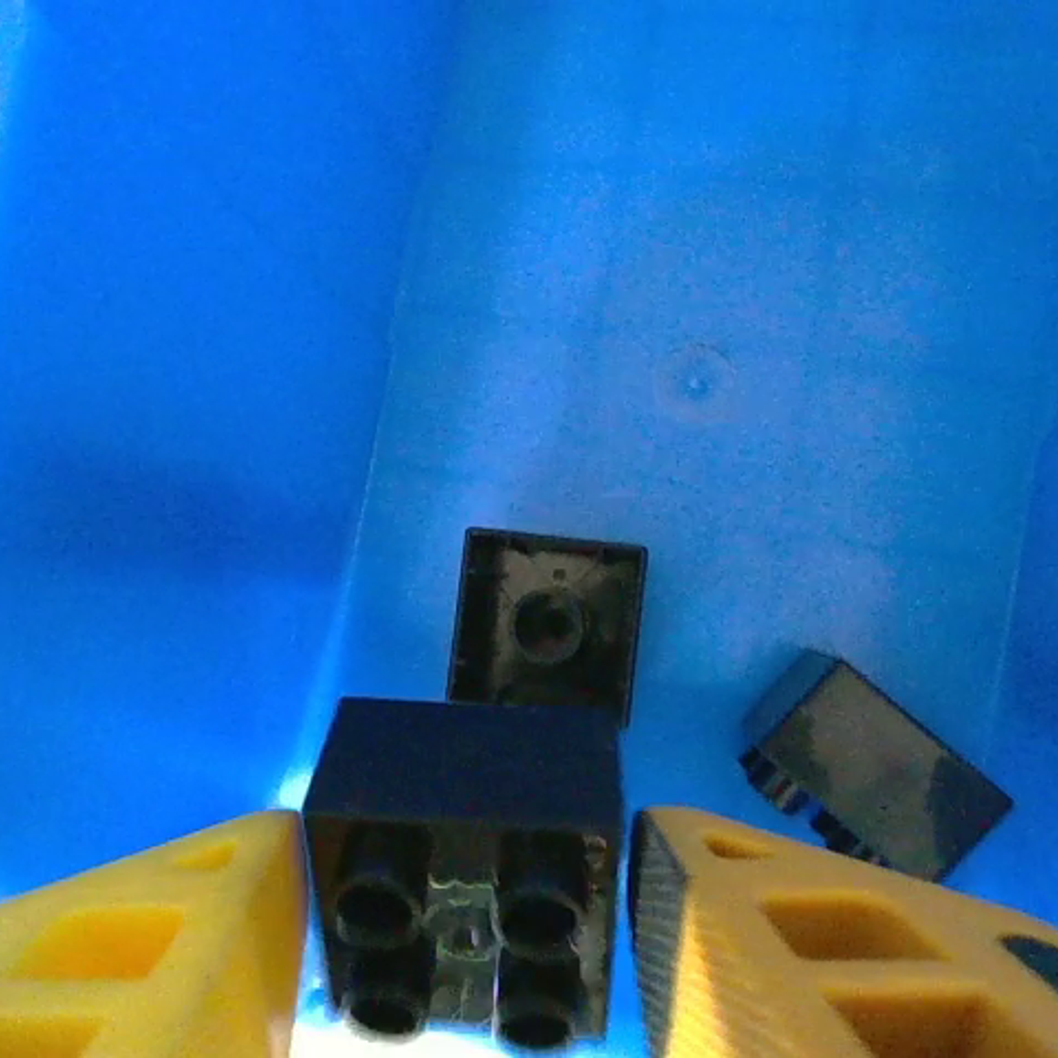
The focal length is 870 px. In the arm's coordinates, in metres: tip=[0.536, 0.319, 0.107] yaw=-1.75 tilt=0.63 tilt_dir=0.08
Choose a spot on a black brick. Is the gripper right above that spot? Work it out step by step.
Black brick: pixel (466, 794)
Where the gripper would land: (468, 858)
Offset right in the picture: about 0.002 m
Offset up in the picture: about 0.008 m
Picture right, in the arm's axes = (cos(yaw), sin(yaw)) = (cos(-1.75), sin(-1.75)) = (-0.178, -0.984)
Picture up, in the arm's axes = (-sin(yaw), cos(yaw)) = (0.984, -0.178)
Move = offset right * picture right + offset up * picture up = 0.002 * (-0.178, -0.984) + 0.008 * (0.984, -0.178) = (0.008, -0.003) m
Goal = tip + move = (0.536, 0.319) + (0.008, -0.003) = (0.544, 0.316) m
Length of the move = sqrt(0.008^2 + (-0.003)^2) = 0.009 m
Lined up (within 0.02 m)? 0.009 < 0.02, so yes
